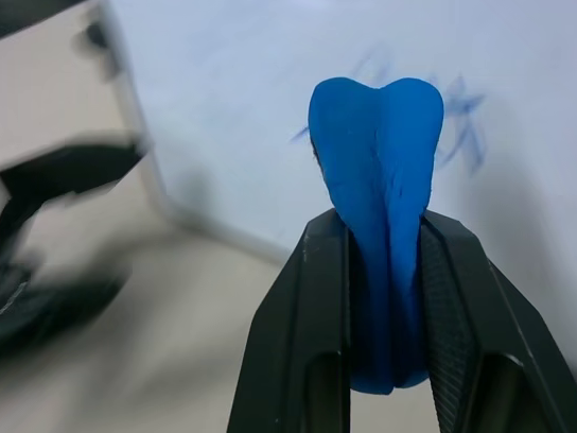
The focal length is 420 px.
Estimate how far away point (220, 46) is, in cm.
17.7
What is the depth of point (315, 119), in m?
0.094
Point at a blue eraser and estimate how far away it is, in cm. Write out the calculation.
Pixel: (377, 188)
Endpoints: (376, 88), (376, 393)
Size in pixels = 393 - 88 = 305 px
Physical size ~ 6.4 cm
Distance from the camera = focal length * physical size / size in pixels = 420 * 6.4 / 305 = 8.8 cm
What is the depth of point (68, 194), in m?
0.213
